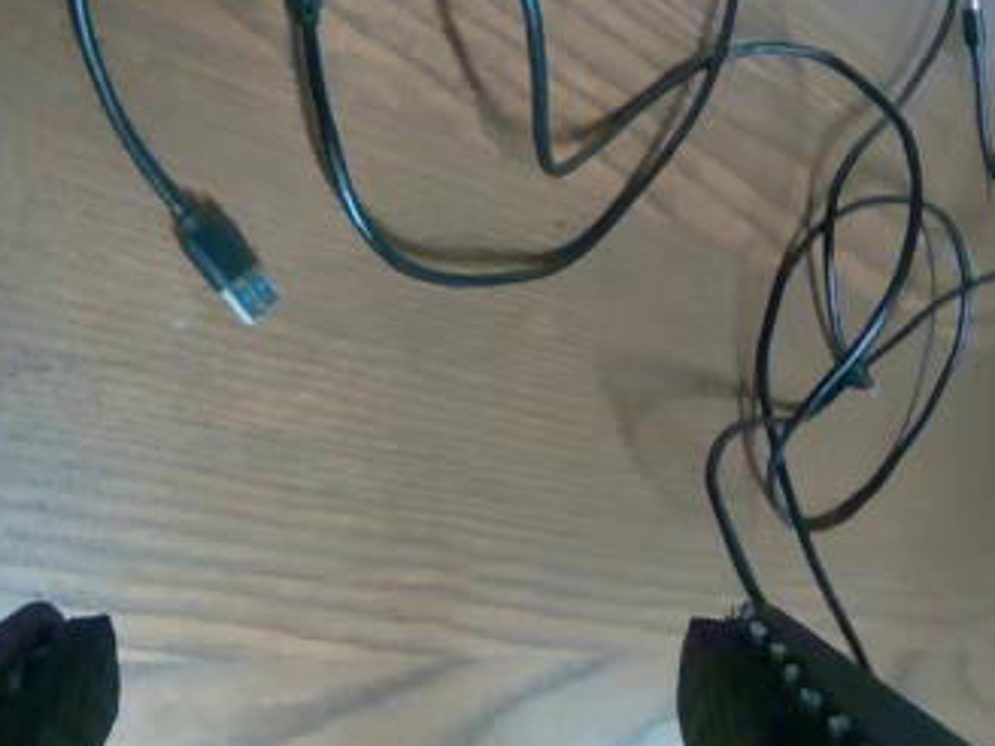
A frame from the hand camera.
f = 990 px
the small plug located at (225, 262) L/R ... Left
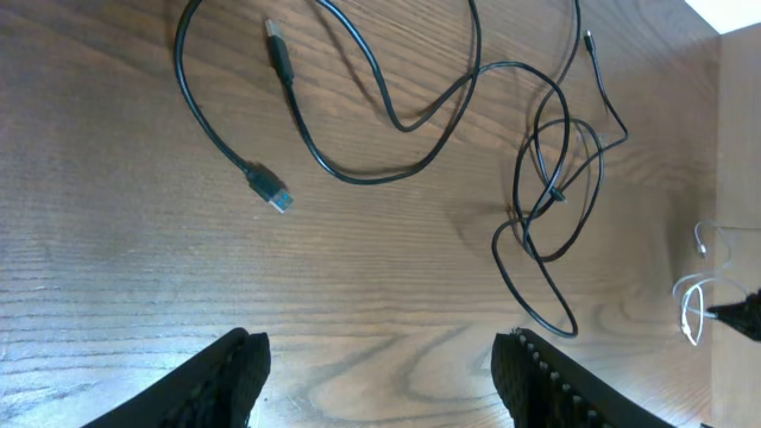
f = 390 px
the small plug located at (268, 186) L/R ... Left
